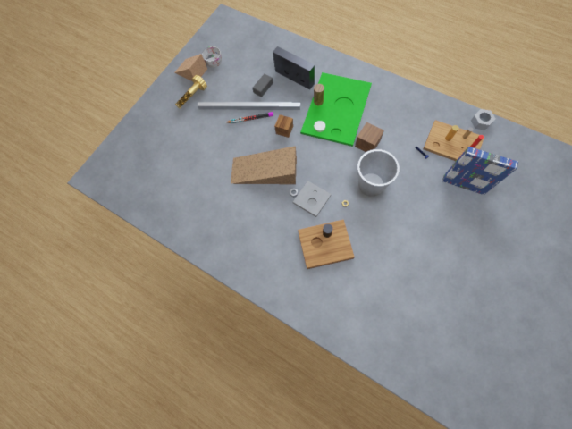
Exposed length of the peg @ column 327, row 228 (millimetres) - 33 millimeters
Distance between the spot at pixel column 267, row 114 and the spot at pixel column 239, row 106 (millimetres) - 75 millimeters
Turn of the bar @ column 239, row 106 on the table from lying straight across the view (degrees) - 3 deg
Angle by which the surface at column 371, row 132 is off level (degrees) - 0 deg
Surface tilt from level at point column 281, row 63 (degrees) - 90 deg
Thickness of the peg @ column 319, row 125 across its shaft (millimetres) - 26 millimeters
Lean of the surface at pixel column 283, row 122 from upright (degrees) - 89 deg
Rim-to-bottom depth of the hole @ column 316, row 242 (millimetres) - 12 millimeters
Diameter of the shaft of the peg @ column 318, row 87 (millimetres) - 23 millimeters
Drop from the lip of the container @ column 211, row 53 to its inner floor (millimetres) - 21 millimeters
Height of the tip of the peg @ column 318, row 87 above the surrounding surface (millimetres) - 49 millimeters
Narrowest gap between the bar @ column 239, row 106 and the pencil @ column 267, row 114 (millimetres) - 11 millimeters
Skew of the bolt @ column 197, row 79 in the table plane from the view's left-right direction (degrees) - 54 deg
